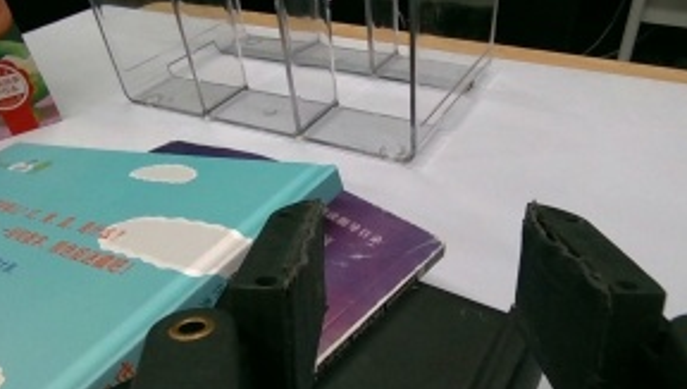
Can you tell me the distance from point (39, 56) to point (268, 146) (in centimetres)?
29.7

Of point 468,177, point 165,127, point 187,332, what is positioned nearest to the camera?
point 187,332

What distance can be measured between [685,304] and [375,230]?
13.4 centimetres

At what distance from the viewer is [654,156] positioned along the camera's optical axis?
11.34 inches

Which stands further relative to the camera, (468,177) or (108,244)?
(468,177)

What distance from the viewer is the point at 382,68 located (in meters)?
0.412

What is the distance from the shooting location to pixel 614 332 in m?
0.069

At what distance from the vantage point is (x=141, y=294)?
14.8 cm

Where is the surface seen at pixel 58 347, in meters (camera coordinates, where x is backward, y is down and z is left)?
(-0.138, 0.040, 0.074)

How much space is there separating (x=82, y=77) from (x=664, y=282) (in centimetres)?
44.6

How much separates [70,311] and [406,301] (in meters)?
0.100

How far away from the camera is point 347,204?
20.2 cm

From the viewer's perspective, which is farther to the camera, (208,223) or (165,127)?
(165,127)

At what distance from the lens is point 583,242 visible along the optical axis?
8.4 cm

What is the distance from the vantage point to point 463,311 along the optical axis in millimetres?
164

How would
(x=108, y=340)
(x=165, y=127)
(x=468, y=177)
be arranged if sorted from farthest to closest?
(x=165, y=127)
(x=468, y=177)
(x=108, y=340)

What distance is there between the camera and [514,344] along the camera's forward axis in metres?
0.152

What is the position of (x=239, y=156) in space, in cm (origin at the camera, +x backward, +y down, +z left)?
(-24.5, -1.7, 4.7)

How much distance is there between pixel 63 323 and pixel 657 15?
1870 mm

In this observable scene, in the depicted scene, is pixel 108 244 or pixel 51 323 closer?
pixel 51 323

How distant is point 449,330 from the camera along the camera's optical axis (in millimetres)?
158

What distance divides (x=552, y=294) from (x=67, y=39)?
1.837 ft

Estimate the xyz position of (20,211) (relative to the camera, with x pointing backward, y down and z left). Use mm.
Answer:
(-234, 8, 139)
